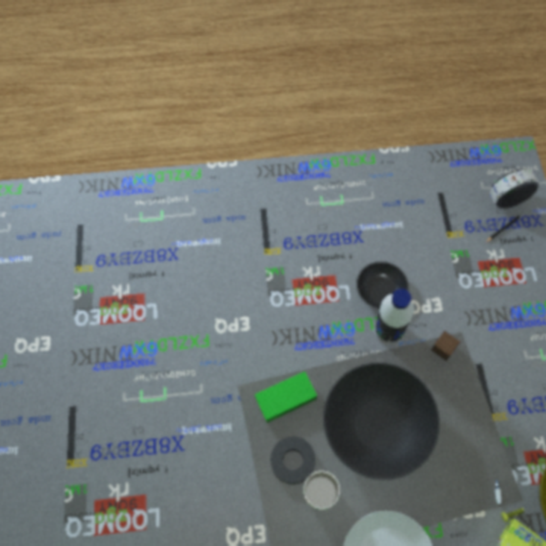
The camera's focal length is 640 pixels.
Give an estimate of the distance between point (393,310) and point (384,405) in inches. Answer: 6.9
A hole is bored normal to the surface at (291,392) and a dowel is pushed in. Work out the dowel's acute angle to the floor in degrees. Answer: 90
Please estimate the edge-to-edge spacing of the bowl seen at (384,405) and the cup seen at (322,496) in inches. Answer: 0.9
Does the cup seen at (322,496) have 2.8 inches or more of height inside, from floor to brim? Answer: no
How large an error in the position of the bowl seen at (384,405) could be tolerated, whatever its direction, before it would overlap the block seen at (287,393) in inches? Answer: 1.1
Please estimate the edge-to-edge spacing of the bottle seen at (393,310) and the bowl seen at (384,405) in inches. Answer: 2.0
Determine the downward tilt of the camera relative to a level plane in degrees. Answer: 66
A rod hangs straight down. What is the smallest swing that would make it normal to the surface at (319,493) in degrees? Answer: 0
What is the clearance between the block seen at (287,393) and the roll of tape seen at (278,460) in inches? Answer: 1.5
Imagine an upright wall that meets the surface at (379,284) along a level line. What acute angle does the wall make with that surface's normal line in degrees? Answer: 2
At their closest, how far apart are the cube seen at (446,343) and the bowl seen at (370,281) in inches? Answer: 3.4
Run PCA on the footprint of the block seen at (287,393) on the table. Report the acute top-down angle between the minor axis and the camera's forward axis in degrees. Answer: 24
